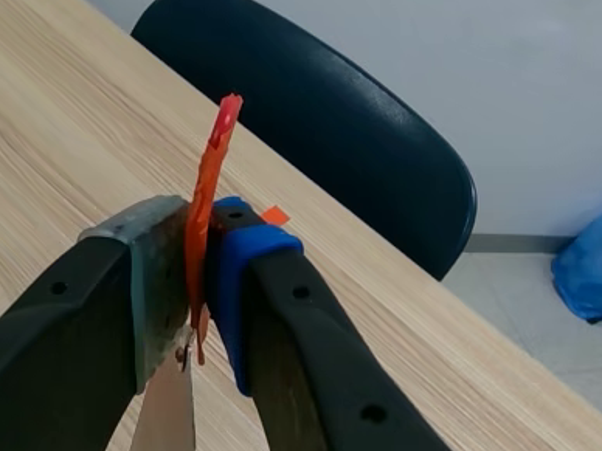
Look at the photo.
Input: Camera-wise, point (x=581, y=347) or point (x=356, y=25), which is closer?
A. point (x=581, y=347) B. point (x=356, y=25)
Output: B
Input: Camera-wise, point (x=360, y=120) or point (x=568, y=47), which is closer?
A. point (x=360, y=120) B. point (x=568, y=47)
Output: A
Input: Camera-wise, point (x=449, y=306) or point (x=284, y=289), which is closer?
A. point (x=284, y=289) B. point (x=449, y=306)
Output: A
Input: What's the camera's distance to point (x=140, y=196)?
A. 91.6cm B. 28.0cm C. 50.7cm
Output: C
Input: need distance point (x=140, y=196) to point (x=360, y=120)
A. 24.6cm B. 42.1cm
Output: A
